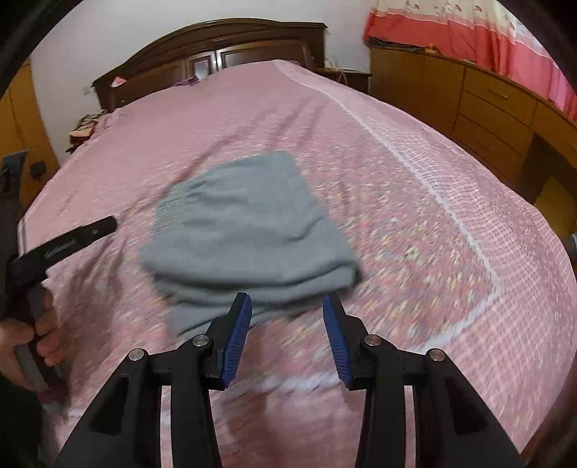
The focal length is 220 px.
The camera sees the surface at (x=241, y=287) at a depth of 16.1 centimeters.
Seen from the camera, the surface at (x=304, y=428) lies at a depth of 10.5 centimeters.
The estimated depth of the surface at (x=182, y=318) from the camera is 15.8 centimeters.
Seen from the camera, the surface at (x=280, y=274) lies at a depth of 15.9 centimeters.
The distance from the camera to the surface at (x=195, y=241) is 18.6 centimeters.
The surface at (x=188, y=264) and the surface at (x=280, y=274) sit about 7.7 centimeters from each other.
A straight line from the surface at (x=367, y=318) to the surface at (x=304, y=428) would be 9.2 centimeters long.
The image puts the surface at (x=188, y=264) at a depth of 16.9 centimeters.
